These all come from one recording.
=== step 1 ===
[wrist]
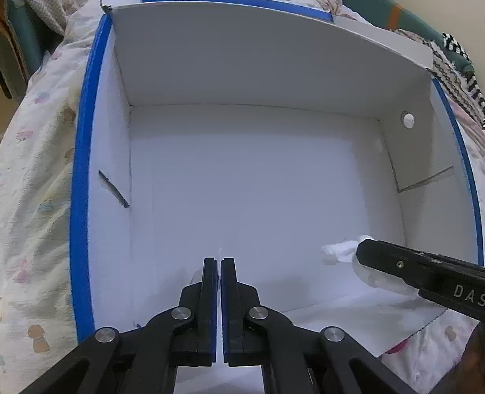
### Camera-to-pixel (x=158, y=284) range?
about 18.6 centimeters

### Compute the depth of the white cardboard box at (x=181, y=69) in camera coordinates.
about 18.5 centimeters

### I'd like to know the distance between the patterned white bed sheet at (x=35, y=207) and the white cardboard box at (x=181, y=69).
about 20.0 centimeters

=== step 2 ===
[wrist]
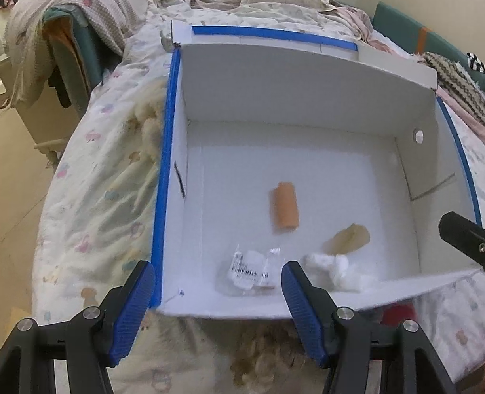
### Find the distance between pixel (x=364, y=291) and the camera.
about 19.2 centimeters

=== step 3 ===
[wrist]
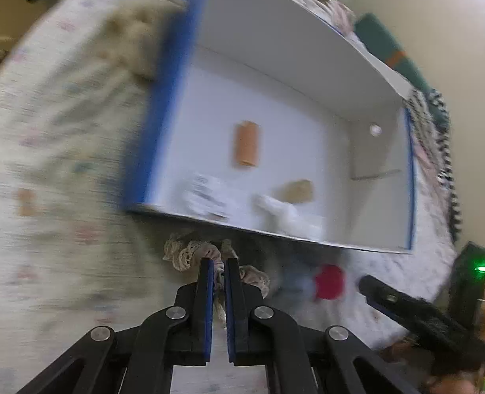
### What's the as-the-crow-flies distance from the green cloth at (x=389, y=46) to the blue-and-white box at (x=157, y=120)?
about 155.7 centimeters

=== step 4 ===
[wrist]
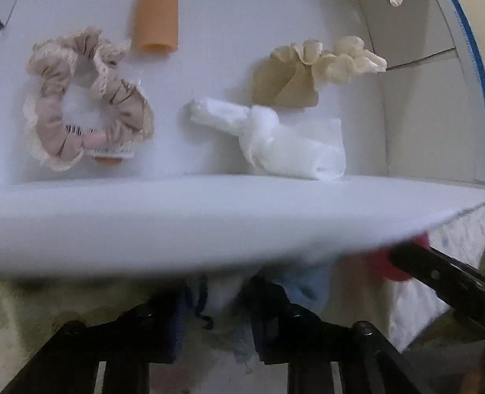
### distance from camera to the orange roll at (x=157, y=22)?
about 10.5 centimeters

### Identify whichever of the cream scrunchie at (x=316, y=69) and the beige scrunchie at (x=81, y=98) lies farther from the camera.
the cream scrunchie

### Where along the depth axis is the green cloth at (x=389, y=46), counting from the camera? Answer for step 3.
about 104.3 centimeters

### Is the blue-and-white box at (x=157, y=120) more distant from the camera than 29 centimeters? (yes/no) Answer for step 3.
no

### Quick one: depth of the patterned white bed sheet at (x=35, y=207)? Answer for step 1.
about 18.2 centimeters

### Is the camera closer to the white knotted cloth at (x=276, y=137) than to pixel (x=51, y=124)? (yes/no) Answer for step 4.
no

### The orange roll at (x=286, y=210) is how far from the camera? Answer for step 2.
about 26.4 centimeters

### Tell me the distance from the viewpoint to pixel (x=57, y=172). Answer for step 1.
about 20.8 centimeters

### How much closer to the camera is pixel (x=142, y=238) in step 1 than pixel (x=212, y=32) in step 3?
4.5 centimeters

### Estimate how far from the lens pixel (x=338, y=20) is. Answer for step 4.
about 17.4 centimeters

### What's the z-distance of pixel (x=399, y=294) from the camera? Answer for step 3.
about 16.0 centimeters

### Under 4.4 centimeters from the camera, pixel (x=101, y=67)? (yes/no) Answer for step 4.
no

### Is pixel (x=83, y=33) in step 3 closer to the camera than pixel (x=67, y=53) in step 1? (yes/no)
yes

